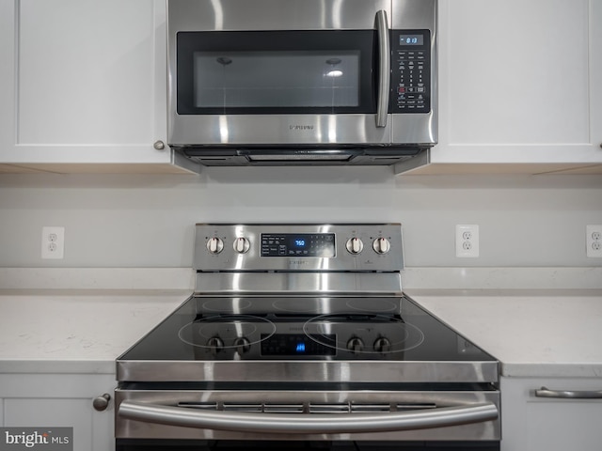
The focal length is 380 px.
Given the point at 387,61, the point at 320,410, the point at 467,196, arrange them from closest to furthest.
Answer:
1. the point at 320,410
2. the point at 387,61
3. the point at 467,196

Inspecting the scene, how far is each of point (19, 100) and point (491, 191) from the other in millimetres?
1528

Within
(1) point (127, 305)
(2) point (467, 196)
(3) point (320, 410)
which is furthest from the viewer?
(2) point (467, 196)

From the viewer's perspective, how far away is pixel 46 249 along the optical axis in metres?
1.39

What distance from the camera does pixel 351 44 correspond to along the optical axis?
1007 millimetres

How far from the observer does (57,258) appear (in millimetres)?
1391

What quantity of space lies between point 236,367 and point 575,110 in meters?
1.11

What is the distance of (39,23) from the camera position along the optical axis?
1.07 meters

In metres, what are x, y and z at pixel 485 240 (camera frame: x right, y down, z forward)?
(0.67, 0.05, 1.39)

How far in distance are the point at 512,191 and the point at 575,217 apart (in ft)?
0.80

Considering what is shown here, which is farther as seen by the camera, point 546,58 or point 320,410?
point 546,58

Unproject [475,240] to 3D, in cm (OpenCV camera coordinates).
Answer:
(63, 5, 139)

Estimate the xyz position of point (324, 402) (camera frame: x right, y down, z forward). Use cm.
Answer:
(5, 34, 74)

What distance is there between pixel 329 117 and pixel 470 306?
700 millimetres

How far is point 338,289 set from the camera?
1.32 meters

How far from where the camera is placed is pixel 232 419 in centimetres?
69

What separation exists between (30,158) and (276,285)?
820mm

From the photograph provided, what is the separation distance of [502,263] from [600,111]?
572 millimetres

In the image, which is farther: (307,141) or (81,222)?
(81,222)

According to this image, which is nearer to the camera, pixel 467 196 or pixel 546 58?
pixel 546 58

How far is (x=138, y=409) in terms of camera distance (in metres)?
0.72

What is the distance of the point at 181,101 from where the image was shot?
1.02 m

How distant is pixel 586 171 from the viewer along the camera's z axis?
1286 millimetres
